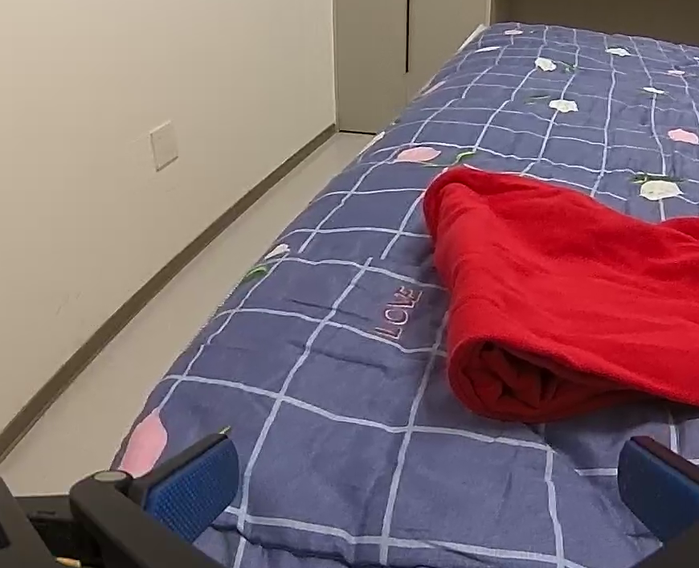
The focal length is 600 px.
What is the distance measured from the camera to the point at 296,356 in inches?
12.77

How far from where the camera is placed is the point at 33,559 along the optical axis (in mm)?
66

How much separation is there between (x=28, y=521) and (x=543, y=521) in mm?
197

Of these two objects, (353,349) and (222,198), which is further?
(222,198)

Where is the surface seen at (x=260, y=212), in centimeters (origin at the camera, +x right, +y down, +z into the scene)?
(-25.4, -20.2, 168.0)

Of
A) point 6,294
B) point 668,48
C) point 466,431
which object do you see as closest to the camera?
point 466,431

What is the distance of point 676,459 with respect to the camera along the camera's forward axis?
0.356ft

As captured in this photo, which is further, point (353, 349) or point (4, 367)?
point (4, 367)

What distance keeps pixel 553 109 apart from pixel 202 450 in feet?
2.29

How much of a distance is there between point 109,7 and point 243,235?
0.71 meters

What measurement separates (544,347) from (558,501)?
68mm

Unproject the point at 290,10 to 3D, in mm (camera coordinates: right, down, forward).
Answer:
(-195, -814, 1655)

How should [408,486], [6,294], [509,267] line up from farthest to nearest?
[6,294], [509,267], [408,486]

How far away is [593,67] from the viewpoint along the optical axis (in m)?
0.91

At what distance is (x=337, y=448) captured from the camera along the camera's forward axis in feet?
0.87

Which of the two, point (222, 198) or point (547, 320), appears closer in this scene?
point (547, 320)

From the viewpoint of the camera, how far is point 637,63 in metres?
0.98

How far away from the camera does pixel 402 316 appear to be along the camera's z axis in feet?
1.18

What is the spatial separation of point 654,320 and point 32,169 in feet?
3.39

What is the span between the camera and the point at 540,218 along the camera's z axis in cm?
36.7

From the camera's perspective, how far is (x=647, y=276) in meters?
0.34

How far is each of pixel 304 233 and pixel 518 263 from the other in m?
0.20

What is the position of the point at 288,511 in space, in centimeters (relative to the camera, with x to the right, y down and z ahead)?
(-2.7, 9.4, 23.5)
